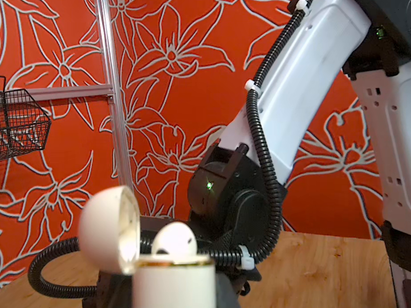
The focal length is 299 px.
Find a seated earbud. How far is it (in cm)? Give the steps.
Pixel: (174, 240)
Edges: (154, 237), (196, 240)
Apparent size = √((196 - 154)² + (240 - 237)²) = 42 px
Actual size ≈ 1.1 cm
Depth = focal length · actual size / apparent size = 299 · 1.1 / 42 = 7.8 cm
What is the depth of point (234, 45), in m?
0.802
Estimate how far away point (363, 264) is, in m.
0.547
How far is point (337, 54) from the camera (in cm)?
29.0
